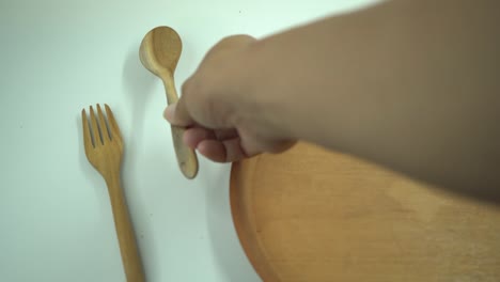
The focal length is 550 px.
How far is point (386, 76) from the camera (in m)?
0.321
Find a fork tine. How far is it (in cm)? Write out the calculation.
Position in the image: (95, 129)
Endpoints: (91, 106), (98, 145)
Apparent size = sqrt((98 - 91)^2 + (145 - 106)^2) = 40 px
Real size: about 4.2 cm
Depth = focal length * real size / apparent size = 550 * 4.2 / 40 = 57.8 cm
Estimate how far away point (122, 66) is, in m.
0.598
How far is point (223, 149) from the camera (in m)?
0.525
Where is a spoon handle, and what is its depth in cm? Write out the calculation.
Position in the image: (177, 137)
Endpoints: (166, 76), (190, 178)
Apparent size = sqrt((190 - 166)^2 + (178 - 76)^2) = 105 px
Real size: about 10.5 cm
Depth = focal length * real size / apparent size = 550 * 10.5 / 105 = 55.0 cm
